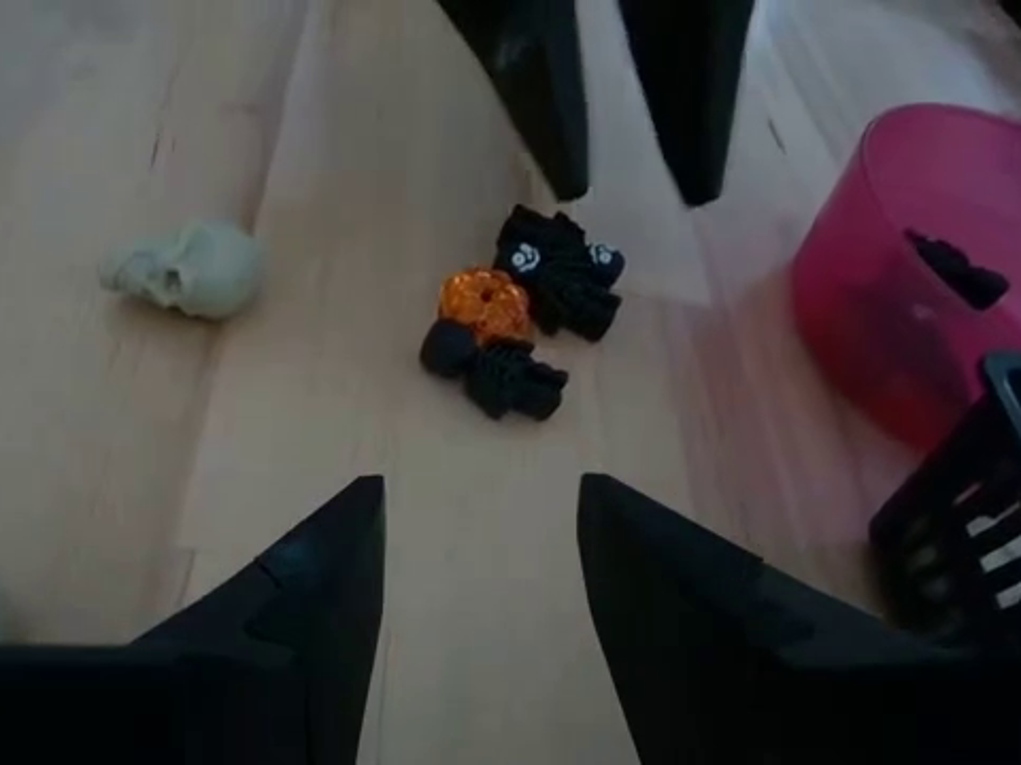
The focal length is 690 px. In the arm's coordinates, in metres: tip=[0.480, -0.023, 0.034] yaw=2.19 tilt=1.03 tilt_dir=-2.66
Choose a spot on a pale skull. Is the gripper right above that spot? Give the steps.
Pale skull: pixel (190, 273)
Where the gripper would land: (424, 590)
Error right in the image ≈ -0.056 m
Error up in the image ≈ 0.059 m
Image right, in the arm's axes = (cos(yaw), sin(yaw)) = (cos(2.19), sin(2.19)) = (-0.580, 0.814)
Image up, in the arm's axes = (-sin(yaw), cos(yaw)) = (-0.814, -0.580)
Move = error right * image right + error up * image up = -0.056 * (-0.580, 0.814) + 0.059 * (-0.814, -0.580) = (-0.016, -0.080) m
Target = tip + move = (0.480, -0.023) + (-0.016, -0.080) = (0.464, -0.103) m
Length of the move = sqrt((-0.016)^2 + (-0.080)^2) = 0.082 m
Lined up (within 0.02 m)? 0.082 >= 0.02, so no
